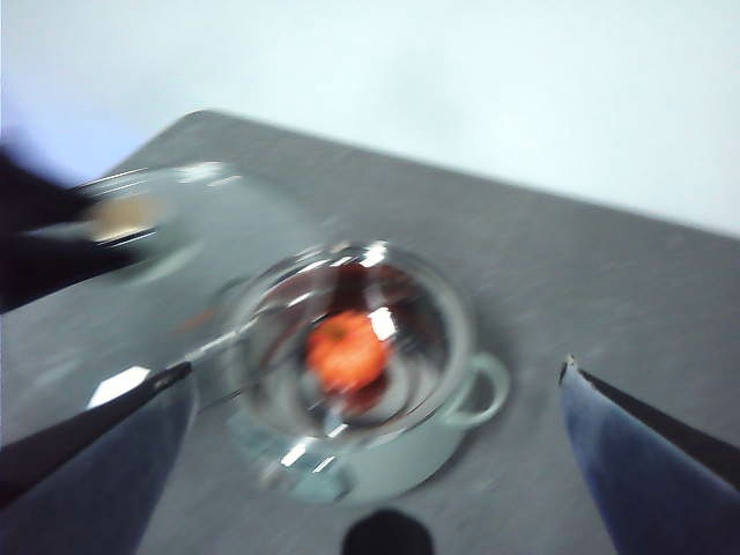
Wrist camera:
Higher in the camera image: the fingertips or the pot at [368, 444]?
the fingertips
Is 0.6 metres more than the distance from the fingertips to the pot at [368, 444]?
yes
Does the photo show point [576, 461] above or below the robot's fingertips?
below
